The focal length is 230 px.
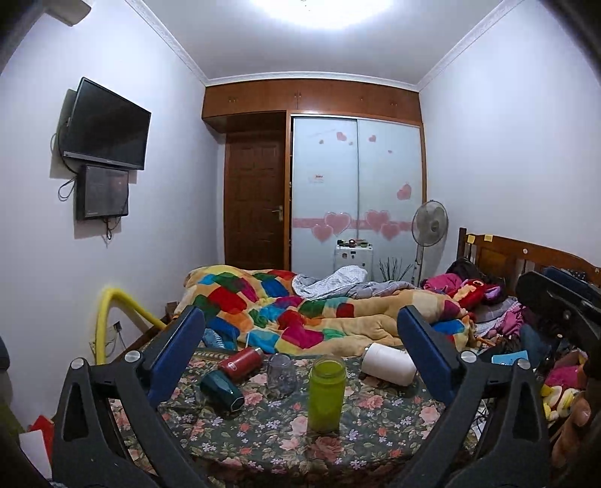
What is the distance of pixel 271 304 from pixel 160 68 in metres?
2.037

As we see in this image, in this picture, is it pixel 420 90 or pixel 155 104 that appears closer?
pixel 155 104

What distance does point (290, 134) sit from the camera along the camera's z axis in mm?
2266

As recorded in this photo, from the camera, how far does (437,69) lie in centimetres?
154.9

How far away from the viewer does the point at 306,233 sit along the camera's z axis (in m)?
2.451

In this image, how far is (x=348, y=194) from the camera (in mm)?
2374

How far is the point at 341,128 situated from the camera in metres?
2.271

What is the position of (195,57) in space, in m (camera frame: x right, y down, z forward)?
(-1.056, -1.852, 1.573)

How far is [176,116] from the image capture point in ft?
5.614

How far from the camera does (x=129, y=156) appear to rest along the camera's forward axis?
109.7cm

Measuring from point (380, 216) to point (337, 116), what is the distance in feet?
3.896

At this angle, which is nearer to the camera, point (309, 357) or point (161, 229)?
point (309, 357)

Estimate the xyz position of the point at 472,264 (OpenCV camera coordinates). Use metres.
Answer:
(1.197, 0.161, 1.283)

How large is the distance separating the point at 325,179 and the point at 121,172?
6.222 feet

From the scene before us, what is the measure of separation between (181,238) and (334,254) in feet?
4.951

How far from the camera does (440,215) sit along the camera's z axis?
1828mm

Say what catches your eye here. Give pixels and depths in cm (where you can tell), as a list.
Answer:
- red cup (240,363): 49.6 cm
- green cup (326,394): 31.3 cm
- floral cloth (376,424): 34.4 cm
- patchwork quilt (301,312)
- clear cup (281,374)
- wooden headboard (526,259)

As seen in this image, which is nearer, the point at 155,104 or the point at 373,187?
the point at 155,104
